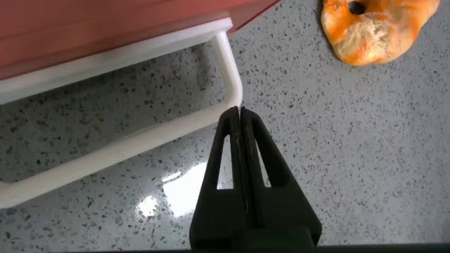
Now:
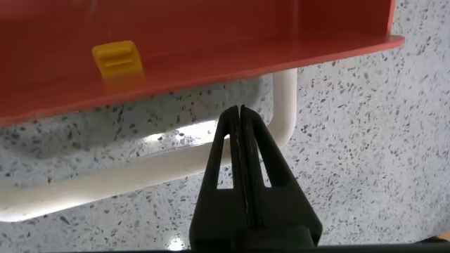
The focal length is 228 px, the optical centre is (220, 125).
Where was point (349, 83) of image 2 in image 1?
[309, 165]
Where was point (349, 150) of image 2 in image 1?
[325, 211]
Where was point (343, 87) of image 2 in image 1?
[306, 169]
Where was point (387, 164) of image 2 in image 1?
[359, 214]
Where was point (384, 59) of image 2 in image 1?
[327, 143]
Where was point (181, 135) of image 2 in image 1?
hidden
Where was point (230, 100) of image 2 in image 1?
hidden
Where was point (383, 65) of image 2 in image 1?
[328, 147]
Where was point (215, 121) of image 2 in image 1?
hidden
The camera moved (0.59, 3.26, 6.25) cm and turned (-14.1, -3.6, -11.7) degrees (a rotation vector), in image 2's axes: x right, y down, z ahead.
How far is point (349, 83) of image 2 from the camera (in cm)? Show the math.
In image 1: (309, 165)
Lens distortion: small
Corrected for the turn = (309, 165) rotated by (14.1, 3.6, 11.7) degrees = (319, 128)
Shift in y = 128 - 83 = 45 px
Pixels from centre = 128 - 125 = 3 px
Depth = (focal length · move down - pixels from centre · move ahead) / shift = (228 · 3.26 - 3 · 6.25) / 45 = (743.28 - 18.75) / 45 = 724.53 / 45 = 16.1 cm
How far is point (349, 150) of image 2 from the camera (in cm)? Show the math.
In image 1: (325, 211)
Lens distortion: small
Corrected for the turn = (325, 211) rotated by (14.1, 3.6, 11.7) degrees = (321, 173)
Shift in x = 321 - 349 = -28 px
Pixels from centre = 321 - 220 = 101 px
Depth = (focal length · move right - pixels from centre · move ahead) / shift = (228 · 0.59 - 101 · 6.25) / (-28) = (134.52 - 631.25) / (-28) = -496.73 / (-28) = 17.7 cm
